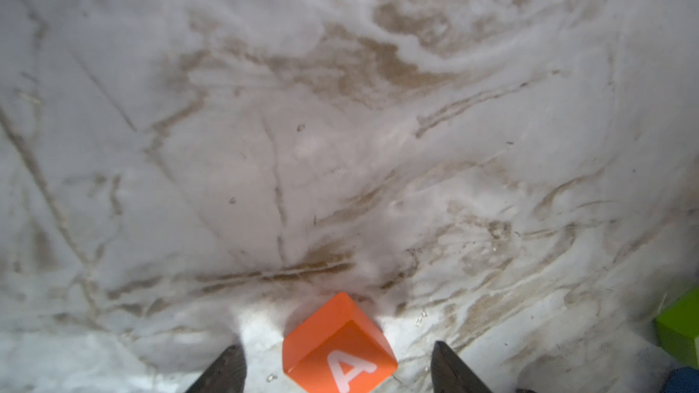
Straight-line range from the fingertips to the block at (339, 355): 1.1 centimetres.
